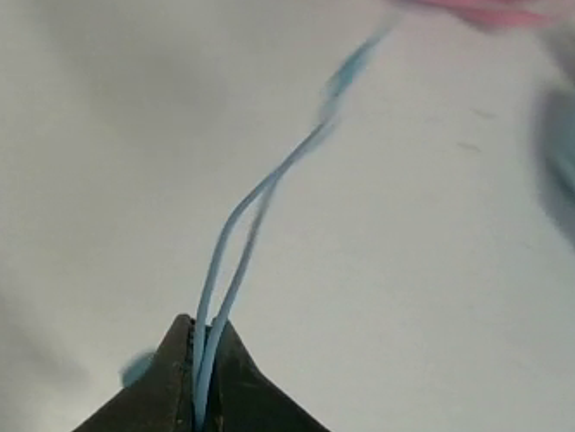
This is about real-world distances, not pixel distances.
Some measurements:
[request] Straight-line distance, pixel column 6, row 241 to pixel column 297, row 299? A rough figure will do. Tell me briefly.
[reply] Just about 149 millimetres.
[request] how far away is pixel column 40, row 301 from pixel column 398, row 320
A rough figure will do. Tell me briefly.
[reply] About 192 millimetres.
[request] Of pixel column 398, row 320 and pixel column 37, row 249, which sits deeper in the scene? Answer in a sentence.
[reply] That's pixel column 398, row 320.
